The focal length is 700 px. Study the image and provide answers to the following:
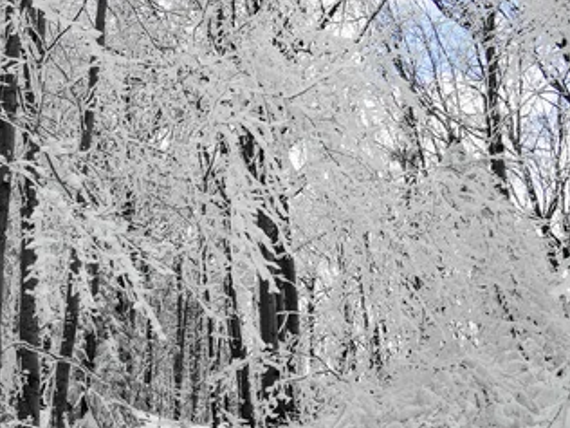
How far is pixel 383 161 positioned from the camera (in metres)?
5.85

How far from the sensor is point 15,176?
5.70m

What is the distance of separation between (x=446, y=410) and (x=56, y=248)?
11.4 feet

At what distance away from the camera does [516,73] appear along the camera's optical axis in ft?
22.9

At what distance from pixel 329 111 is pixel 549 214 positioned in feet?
27.8

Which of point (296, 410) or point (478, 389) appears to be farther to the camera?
point (296, 410)

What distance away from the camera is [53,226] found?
5389 millimetres

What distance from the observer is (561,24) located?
5555mm

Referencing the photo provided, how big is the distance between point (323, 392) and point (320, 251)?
6.63 feet

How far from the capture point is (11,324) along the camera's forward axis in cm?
1311

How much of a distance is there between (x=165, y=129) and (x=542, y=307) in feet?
12.4

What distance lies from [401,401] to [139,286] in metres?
2.97

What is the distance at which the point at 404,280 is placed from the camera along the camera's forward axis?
5841 millimetres

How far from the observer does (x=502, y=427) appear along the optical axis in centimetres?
562

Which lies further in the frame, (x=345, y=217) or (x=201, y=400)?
(x=201, y=400)

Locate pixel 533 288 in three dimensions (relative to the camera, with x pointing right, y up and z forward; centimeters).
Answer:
(205, -63, 605)

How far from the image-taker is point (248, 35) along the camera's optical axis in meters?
6.52

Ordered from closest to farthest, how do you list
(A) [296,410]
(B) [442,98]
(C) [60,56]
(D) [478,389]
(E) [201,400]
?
(D) [478,389] < (A) [296,410] < (C) [60,56] < (B) [442,98] < (E) [201,400]

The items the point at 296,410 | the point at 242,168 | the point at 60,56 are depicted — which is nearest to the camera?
the point at 242,168

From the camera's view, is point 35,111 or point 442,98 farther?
point 442,98

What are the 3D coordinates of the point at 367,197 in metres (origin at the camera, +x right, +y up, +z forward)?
(0.66, 0.13, 5.80)

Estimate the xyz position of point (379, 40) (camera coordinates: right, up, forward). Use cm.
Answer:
(79, 146, 614)

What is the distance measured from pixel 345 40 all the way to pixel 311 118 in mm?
807
